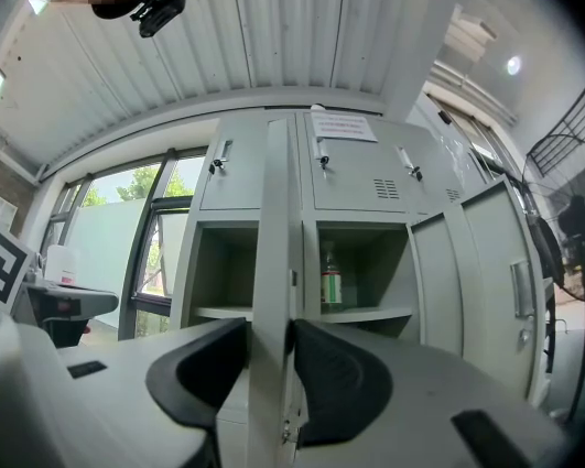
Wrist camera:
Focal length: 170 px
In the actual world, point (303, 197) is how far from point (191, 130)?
160.2 cm
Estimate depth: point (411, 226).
38.7 cm
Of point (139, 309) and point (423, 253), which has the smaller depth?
Point (423, 253)
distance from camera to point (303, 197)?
40.8 cm
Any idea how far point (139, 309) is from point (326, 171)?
147.7 cm
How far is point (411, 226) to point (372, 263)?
25.0 cm
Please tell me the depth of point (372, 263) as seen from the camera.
60.1 cm
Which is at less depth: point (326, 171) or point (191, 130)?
Point (326, 171)
